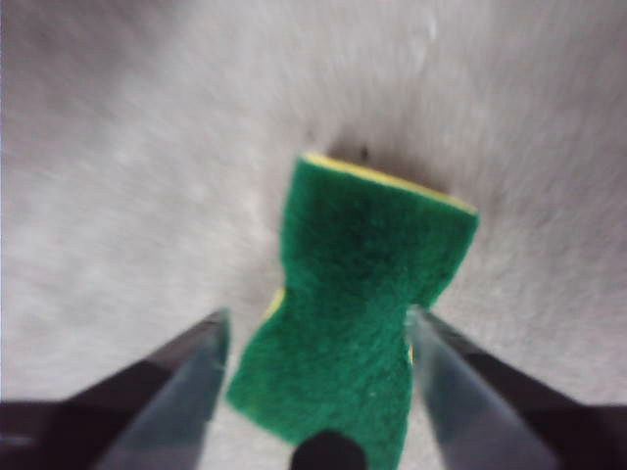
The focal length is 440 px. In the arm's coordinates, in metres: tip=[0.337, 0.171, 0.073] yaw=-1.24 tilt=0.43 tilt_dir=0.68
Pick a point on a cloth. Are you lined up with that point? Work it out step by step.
Cloth: at (357, 305)
Spot straight below the gripper: (329, 309)
Gap right in the image ~ 0.009 m
Gap up in the image ~ 0.002 m
Image right, in the arm's axes = (cos(yaw), sin(yaw)) = (cos(-1.24), sin(-1.24)) = (0.325, -0.946)
Image up, in the arm's axes = (-sin(yaw), cos(yaw)) = (0.946, 0.325)
Move = gap right * image right + gap up * image up = 0.009 * (0.325, -0.946) + 0.002 * (0.946, 0.325) = (0.005, -0.008) m
New position = tip + move = (0.337, 0.171) + (0.005, -0.008) = (0.342, 0.163) m
Distance to move = sqrt(0.005**2 + (-0.008)**2) = 0.009 m
Lined up (within 0.02 m)? 0.009 < 0.02, so yes
